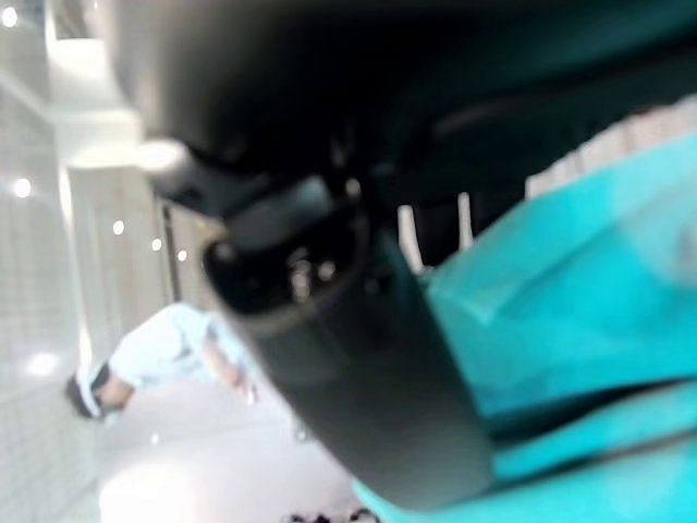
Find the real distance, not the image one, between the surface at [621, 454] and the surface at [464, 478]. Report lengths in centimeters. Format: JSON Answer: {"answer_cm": 3.8}
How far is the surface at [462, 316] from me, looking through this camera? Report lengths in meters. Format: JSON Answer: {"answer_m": 0.088}
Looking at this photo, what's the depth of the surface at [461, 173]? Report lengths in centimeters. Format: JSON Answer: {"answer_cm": 7.1}
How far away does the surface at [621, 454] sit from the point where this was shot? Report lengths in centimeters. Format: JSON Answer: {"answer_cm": 7.9}
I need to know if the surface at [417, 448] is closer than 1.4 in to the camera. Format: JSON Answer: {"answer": false}
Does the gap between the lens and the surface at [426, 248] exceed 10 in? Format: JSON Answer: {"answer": false}
